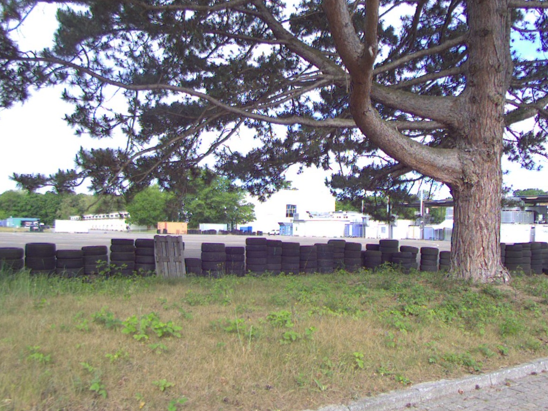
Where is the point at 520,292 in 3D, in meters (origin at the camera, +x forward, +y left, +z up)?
(8.52, -4.45, -1.53)

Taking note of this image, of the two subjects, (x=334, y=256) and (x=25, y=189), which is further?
(x=334, y=256)

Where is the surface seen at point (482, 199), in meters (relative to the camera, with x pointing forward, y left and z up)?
(9.47, -4.17, 0.10)

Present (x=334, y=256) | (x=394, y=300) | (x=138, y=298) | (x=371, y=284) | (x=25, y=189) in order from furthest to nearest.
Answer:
(x=334, y=256)
(x=371, y=284)
(x=25, y=189)
(x=394, y=300)
(x=138, y=298)

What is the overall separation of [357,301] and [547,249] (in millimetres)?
14394

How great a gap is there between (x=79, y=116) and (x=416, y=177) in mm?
9262

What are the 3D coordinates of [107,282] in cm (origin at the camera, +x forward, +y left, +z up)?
(853, 315, -139)

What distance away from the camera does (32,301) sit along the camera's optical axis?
21.1 ft

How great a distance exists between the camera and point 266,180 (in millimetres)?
14115

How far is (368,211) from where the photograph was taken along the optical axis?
17369mm

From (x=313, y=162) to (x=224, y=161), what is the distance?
4.37 m

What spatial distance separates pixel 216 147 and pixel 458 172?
5.83 meters

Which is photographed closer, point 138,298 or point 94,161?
point 138,298

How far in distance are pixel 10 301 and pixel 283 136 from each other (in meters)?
7.99

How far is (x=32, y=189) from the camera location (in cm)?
844

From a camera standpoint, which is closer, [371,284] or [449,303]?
[449,303]

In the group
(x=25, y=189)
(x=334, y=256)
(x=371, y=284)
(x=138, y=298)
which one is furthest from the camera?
(x=334, y=256)

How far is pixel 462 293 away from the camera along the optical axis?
8.32 meters

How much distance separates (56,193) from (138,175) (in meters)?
1.75

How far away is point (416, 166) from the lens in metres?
9.52

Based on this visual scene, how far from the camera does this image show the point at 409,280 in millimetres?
9961

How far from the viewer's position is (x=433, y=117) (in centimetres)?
1005

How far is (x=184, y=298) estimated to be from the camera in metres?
7.12
